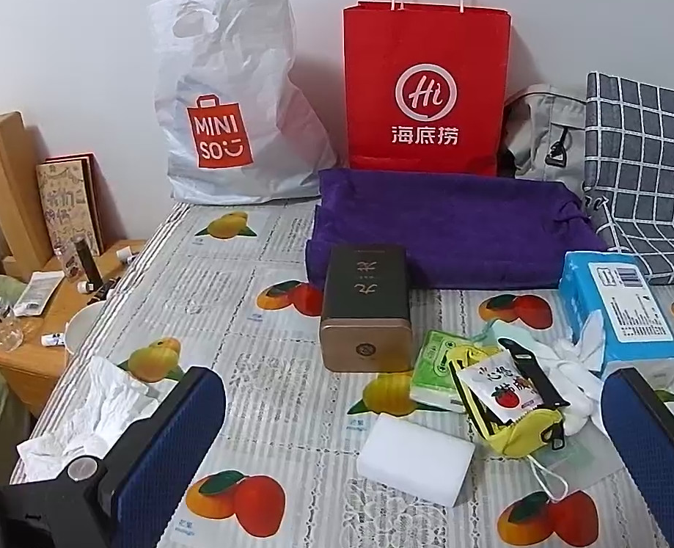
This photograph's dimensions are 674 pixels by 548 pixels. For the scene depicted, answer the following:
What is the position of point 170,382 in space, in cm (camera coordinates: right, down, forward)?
(-16.7, 10.7, 41.7)

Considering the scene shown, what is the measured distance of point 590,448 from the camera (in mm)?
320

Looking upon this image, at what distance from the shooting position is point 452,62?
0.54 m

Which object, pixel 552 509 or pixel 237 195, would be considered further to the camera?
pixel 237 195

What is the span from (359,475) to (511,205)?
447 millimetres

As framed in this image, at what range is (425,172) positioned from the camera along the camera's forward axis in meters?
0.64

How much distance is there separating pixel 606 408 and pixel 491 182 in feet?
1.87

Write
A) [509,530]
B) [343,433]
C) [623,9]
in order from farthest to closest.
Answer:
1. [623,9]
2. [343,433]
3. [509,530]

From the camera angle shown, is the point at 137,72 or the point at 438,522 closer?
the point at 438,522

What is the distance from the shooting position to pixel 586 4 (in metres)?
0.55

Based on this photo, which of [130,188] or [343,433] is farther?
[130,188]

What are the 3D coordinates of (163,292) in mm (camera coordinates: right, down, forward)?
(-212, 24, 518)

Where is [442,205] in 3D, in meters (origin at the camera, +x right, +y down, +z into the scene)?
(0.148, -0.097, 0.619)

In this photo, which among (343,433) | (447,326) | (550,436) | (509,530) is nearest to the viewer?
(509,530)

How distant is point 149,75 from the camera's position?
71.4 centimetres

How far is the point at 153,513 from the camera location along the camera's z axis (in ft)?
0.25

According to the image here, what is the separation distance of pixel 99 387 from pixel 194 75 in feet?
1.24

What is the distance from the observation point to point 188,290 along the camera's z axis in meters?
0.52

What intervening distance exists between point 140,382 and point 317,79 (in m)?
0.54

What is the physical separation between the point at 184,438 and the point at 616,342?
1.232 feet

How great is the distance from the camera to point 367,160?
25.87 inches

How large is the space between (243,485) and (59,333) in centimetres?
54.5

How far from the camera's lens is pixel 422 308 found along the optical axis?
477 millimetres
